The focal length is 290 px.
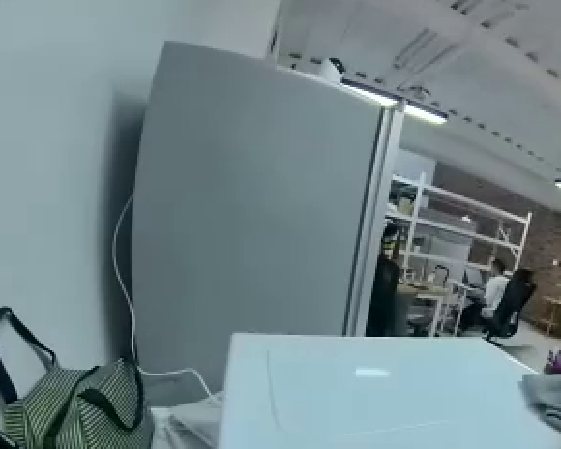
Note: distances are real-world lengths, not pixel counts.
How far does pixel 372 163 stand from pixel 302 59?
2.520 meters

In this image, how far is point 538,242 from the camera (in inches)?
134.58

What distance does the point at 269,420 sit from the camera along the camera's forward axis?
0.658ft

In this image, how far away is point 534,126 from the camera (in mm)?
2360

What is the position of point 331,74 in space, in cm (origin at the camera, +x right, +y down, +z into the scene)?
(11.3, -40.8, 80.2)

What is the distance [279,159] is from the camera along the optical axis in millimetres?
693

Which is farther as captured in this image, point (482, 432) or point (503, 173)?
point (503, 173)

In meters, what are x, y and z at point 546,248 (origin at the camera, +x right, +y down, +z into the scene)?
(3.943, 0.092, 3.277)

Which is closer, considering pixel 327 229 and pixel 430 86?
pixel 327 229

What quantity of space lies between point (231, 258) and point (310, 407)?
490mm

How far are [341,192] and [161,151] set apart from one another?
15.70 inches

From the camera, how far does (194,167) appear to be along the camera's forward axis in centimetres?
66.9

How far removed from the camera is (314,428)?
18.9cm

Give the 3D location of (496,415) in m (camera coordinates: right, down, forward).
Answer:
(0.194, 0.174, 0.181)

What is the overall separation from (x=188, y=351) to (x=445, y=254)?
3389 millimetres

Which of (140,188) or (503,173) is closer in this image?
(140,188)

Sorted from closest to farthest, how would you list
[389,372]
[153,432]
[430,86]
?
[389,372], [153,432], [430,86]

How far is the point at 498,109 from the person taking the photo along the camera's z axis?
7.953 feet

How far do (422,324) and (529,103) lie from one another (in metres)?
2.435

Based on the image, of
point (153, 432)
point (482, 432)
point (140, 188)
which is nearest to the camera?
point (482, 432)

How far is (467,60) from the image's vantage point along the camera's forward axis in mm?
2061

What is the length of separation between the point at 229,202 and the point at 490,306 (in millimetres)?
3275

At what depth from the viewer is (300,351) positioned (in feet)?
1.024
